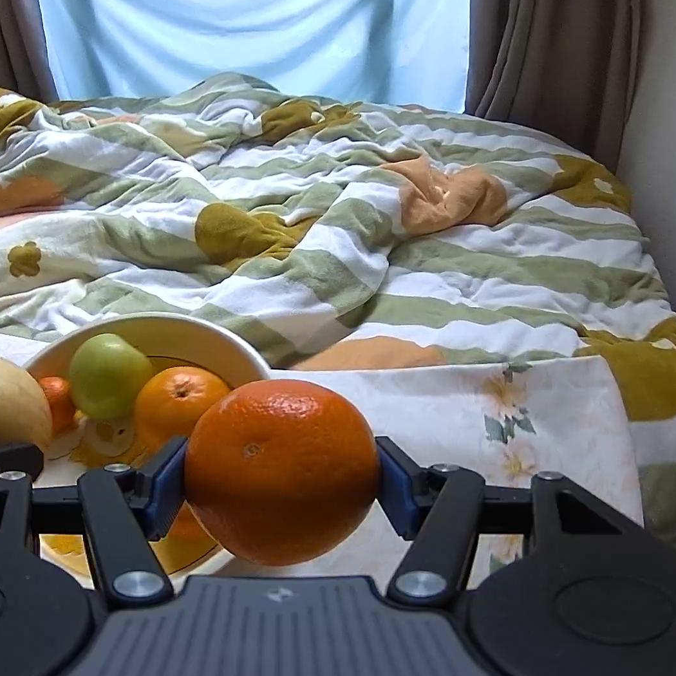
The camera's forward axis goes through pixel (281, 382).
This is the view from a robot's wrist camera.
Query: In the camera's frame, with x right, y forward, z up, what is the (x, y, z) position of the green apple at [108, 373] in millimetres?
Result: (-98, 267, -23)
